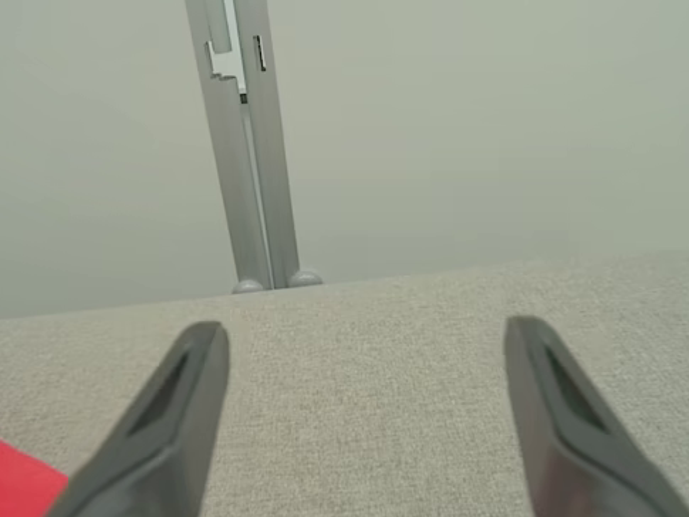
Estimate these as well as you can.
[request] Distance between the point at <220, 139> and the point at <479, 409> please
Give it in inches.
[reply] 19.4 in.
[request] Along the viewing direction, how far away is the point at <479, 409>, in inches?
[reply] 13.5 in.
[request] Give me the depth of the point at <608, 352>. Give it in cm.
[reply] 38.3 cm.
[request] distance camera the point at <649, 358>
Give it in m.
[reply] 0.376 m.
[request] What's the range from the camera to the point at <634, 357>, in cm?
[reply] 38.0 cm.
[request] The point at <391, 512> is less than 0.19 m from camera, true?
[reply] No.
